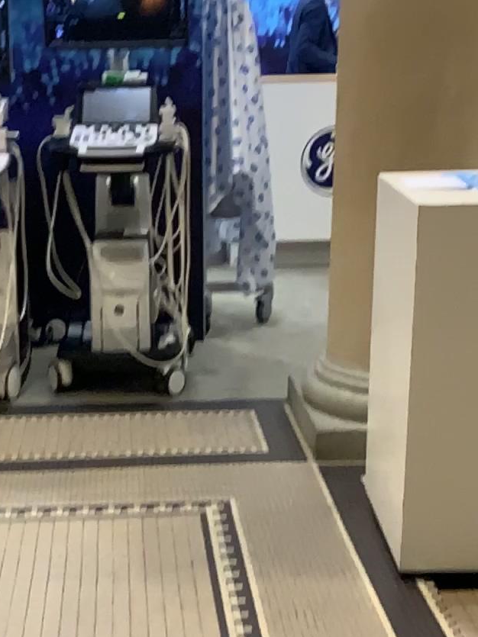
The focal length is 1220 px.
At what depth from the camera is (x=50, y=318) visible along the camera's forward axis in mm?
4931

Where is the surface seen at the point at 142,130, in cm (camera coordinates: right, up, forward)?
(-38, 73, 479)

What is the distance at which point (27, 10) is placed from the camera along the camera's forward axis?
4778 mm

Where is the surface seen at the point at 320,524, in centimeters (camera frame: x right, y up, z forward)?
(24, -61, 360)

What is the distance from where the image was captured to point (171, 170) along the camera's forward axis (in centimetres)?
486

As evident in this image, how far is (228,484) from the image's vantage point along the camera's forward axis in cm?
391

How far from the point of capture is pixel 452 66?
13.0ft

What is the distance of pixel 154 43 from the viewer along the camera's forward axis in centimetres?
502

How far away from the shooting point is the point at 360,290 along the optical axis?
4.19 m

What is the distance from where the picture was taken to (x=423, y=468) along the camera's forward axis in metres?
3.12

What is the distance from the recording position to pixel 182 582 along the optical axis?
322 centimetres
